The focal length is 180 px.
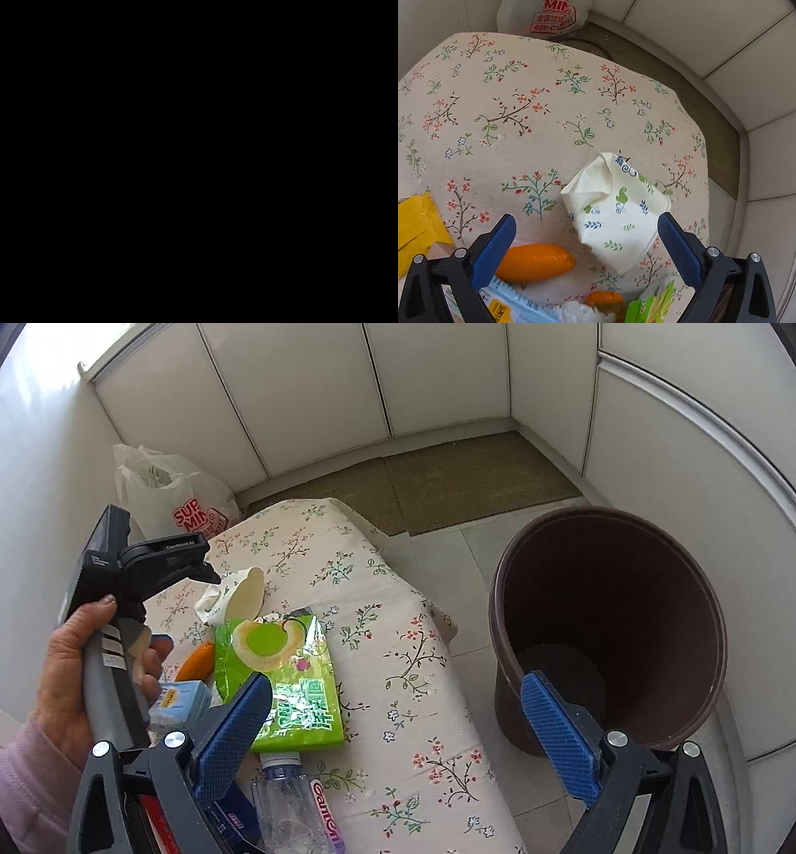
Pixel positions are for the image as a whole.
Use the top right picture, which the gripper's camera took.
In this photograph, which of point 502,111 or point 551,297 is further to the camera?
point 502,111

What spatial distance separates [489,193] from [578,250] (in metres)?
0.098

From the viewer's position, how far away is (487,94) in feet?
0.504

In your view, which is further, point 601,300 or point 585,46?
point 585,46

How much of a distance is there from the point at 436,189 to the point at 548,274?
0.134 m

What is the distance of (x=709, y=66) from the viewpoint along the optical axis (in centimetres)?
52.8

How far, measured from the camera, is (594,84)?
0.195 metres

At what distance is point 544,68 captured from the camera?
0.180m

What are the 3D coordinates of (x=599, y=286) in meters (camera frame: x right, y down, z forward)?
(0.005, 0.125, 0.144)

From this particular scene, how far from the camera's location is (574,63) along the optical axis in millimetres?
194

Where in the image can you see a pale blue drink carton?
[516,314]

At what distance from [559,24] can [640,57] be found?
1.132 ft

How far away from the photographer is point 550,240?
5.62 inches

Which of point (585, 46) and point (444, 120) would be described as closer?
point (444, 120)

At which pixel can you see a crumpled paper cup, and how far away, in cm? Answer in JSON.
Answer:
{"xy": [616, 206], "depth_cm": 13.6}

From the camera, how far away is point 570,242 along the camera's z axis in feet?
0.484

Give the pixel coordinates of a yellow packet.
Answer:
(405, 229)

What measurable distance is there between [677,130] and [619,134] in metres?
0.094

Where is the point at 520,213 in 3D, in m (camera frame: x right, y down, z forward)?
(-0.068, 0.046, 0.140)

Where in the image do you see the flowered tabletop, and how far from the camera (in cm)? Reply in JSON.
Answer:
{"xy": [522, 98], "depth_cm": 16.4}

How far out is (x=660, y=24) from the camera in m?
0.470
